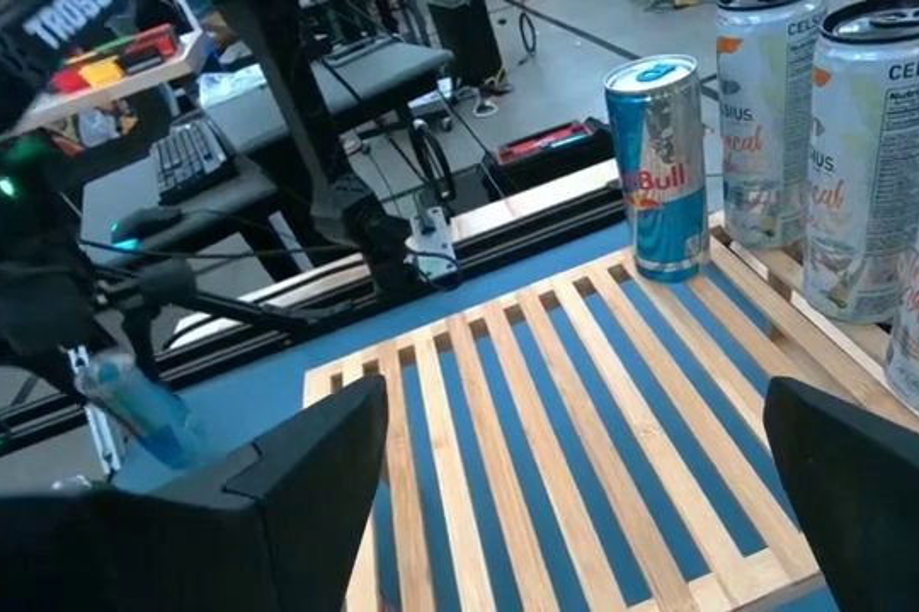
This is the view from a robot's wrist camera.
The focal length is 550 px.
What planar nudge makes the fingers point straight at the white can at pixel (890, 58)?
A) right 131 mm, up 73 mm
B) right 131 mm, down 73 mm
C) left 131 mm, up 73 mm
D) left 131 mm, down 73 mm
A) right 131 mm, up 73 mm
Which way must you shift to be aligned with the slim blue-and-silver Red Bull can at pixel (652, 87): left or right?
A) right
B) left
A) right
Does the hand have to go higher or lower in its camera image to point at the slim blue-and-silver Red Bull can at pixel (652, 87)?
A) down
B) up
B) up
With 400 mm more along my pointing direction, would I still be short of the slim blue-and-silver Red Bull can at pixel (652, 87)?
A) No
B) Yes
A) No
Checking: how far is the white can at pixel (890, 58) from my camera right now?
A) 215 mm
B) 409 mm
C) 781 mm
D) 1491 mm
A) 215 mm
